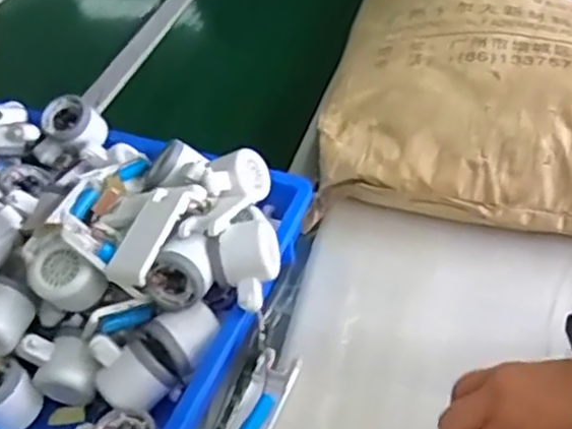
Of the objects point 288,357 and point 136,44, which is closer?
point 288,357

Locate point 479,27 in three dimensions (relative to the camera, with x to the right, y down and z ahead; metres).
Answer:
(0.236, -0.228, 0.793)

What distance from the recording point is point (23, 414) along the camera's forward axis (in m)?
0.629

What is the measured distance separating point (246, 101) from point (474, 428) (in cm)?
201.2

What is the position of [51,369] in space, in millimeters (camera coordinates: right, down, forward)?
(-211, 139, 628)

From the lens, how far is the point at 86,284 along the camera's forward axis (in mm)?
616

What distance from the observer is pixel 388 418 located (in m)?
0.658

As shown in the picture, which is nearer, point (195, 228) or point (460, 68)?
point (195, 228)

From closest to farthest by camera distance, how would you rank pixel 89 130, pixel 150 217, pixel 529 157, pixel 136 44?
pixel 150 217 < pixel 529 157 < pixel 89 130 < pixel 136 44

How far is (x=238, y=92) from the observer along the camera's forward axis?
231.1 cm

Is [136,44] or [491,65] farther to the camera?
[136,44]

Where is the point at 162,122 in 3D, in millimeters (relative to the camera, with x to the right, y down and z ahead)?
(-431, -323, 2353)

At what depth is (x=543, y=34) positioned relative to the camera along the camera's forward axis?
2.528ft

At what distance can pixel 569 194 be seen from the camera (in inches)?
27.19

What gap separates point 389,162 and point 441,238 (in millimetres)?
114

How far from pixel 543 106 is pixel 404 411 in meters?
0.355

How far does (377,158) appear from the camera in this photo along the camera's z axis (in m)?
0.735

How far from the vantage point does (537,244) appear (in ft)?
2.446

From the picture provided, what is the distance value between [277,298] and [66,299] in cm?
21.6

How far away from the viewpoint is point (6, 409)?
62.5cm

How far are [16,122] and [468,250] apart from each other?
533 mm

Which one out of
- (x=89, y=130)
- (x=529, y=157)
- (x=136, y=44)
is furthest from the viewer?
(x=136, y=44)

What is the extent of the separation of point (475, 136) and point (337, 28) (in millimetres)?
1443
